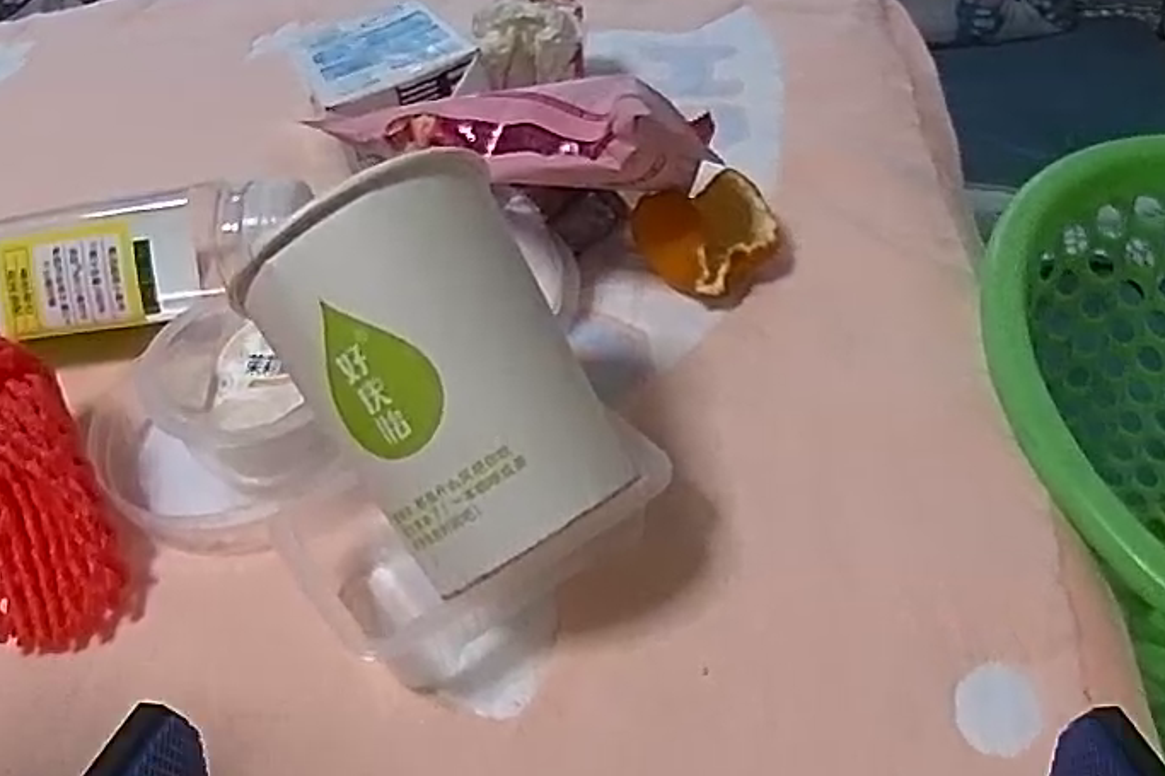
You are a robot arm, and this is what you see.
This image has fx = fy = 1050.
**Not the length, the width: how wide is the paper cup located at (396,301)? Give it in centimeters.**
I'd estimate 5.2 centimeters.

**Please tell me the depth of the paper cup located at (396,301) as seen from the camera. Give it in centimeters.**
About 20.7 centimeters from the camera.

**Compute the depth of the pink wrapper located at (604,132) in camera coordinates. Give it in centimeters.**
Depth: 30.7 centimeters.

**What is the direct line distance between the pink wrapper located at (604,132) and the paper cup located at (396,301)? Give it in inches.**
Looks like 4.9 inches.

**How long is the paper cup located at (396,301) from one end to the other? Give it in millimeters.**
About 84 millimeters, I think.

